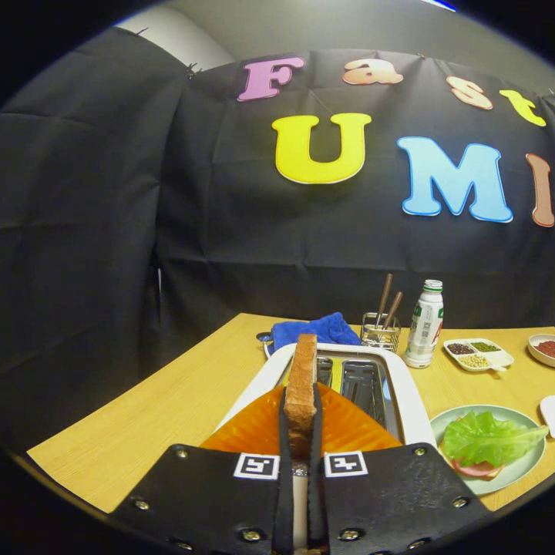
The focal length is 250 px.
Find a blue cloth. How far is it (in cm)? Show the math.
Location: (331, 328)
Edge pixels: (272, 336), (350, 328)
Span in the image = sqrt((350 - 272)^2 + (336 - 328)^2) = 78 px
True span ≈ 16.0 cm
Depth = focal length * true span / span in the image = 250 * 16.0 / 78 = 51.3 cm
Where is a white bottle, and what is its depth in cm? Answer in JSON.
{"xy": [427, 314], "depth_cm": 44.0}
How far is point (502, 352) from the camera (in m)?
0.464
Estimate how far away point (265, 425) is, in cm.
9.4
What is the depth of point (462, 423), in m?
0.250
